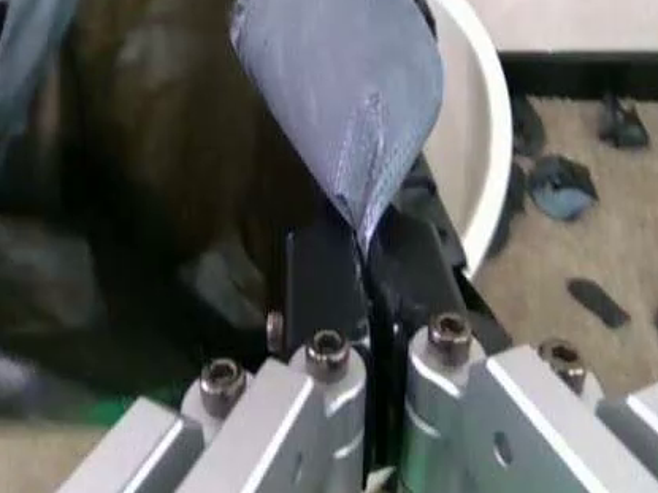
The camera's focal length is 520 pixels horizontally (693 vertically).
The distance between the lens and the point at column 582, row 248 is 20.9 in.
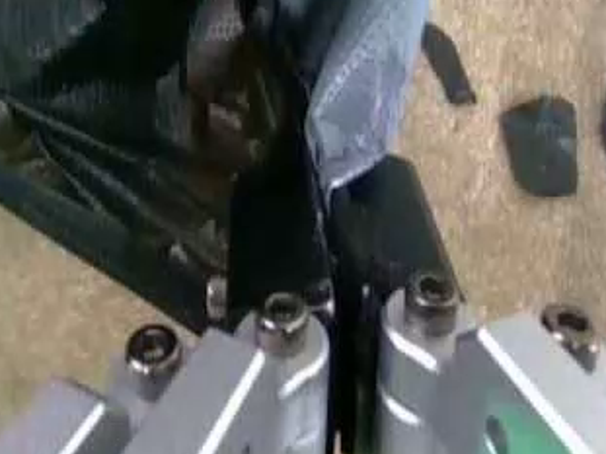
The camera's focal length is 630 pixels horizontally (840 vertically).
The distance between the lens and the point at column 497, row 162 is 17.8 in.
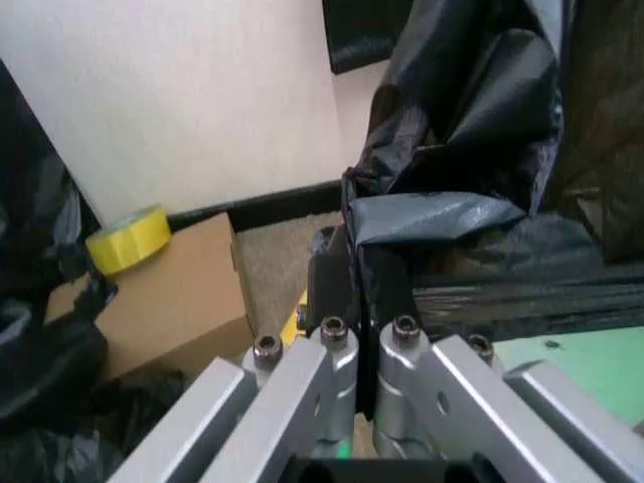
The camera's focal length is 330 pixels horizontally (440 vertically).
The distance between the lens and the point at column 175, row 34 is 17.3 in.
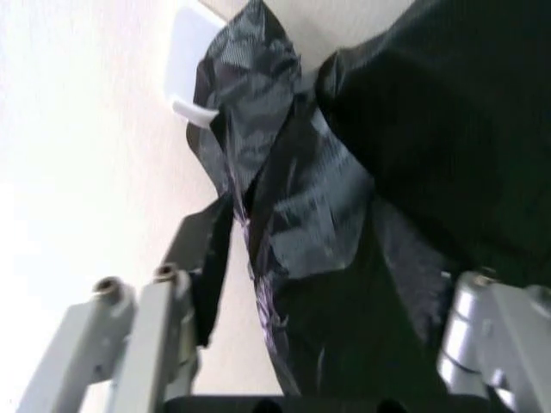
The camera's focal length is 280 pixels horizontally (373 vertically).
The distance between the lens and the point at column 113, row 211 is 9.2 in.
